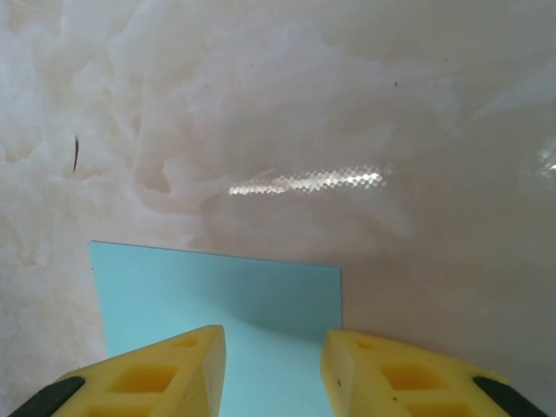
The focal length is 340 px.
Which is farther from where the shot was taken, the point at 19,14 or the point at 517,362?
the point at 19,14

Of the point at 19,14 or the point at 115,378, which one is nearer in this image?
the point at 115,378

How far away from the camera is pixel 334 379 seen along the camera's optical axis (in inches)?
3.44

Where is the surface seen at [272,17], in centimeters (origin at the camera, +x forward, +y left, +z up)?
(8.1, 0.1, 4.6)

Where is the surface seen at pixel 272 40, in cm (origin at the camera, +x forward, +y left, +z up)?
(8.2, 0.1, 4.1)

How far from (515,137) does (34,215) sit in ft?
0.534

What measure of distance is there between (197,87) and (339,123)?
41mm

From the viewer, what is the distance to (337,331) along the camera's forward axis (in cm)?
8.8

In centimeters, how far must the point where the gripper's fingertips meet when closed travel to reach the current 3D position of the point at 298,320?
0.7

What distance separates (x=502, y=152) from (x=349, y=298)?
47 mm

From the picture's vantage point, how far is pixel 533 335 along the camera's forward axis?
0.071 m

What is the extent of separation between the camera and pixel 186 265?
0.108m

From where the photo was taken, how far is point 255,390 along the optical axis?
0.106 m

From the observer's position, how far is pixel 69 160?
0.122 meters

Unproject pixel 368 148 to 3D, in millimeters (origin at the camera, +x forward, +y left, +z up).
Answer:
(77, -21, 15)

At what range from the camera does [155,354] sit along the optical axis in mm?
72

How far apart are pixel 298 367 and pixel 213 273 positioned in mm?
37

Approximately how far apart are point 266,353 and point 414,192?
0.063 meters

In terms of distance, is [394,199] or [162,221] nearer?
[394,199]

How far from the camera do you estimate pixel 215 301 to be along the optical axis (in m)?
0.106

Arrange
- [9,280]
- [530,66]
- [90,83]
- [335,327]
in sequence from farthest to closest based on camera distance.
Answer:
[9,280] → [90,83] → [335,327] → [530,66]

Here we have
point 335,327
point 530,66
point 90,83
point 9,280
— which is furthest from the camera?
point 9,280

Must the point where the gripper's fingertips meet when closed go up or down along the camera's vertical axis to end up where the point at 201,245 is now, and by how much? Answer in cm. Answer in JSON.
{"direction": "up", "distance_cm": 2.5}

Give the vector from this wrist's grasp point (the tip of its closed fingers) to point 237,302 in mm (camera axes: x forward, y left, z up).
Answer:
(9, 13, 8)

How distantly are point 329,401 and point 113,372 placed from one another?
2.33 inches

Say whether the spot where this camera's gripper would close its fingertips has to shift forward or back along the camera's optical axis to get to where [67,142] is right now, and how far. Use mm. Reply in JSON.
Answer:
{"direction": "forward", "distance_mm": 27}

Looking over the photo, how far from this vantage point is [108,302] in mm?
128
